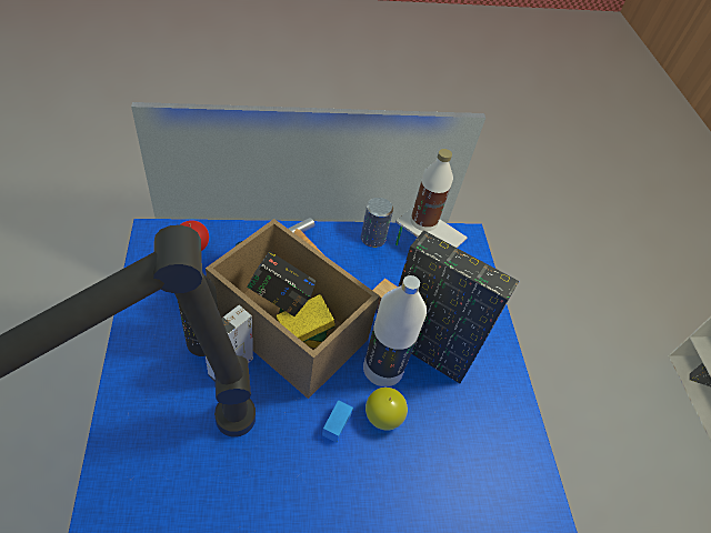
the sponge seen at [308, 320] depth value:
47.7 in.
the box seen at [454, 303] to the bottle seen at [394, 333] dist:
5.1 in.
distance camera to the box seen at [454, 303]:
43.4 in.
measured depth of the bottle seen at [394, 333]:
42.2 in.
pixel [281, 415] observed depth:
45.7 in.
